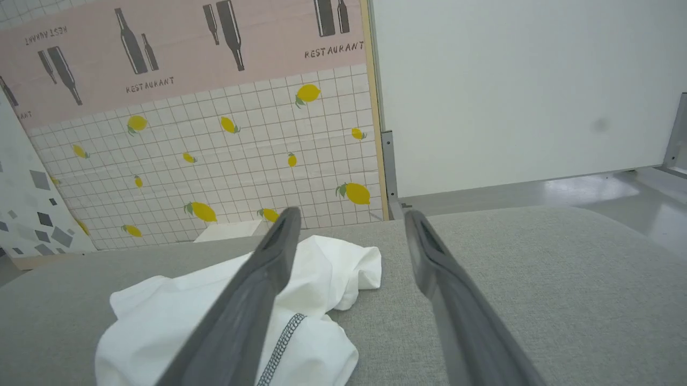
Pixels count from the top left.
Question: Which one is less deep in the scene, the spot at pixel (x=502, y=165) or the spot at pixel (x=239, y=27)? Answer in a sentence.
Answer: The nearer to the camera, of the spot at pixel (x=502, y=165) and the spot at pixel (x=239, y=27), is the spot at pixel (x=239, y=27).

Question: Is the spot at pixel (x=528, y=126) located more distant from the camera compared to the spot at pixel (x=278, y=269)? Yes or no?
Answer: Yes

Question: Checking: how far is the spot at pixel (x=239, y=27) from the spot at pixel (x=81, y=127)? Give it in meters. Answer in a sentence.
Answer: As the crow flies, the spot at pixel (x=239, y=27) to the spot at pixel (x=81, y=127) is 0.68 m.

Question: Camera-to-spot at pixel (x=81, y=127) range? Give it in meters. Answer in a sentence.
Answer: The camera's distance to the spot at pixel (x=81, y=127) comes out to 0.89 m.

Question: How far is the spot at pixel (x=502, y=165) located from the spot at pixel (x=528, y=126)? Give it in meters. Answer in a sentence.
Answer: From the spot at pixel (x=502, y=165) to the spot at pixel (x=528, y=126) it is 0.17 m.

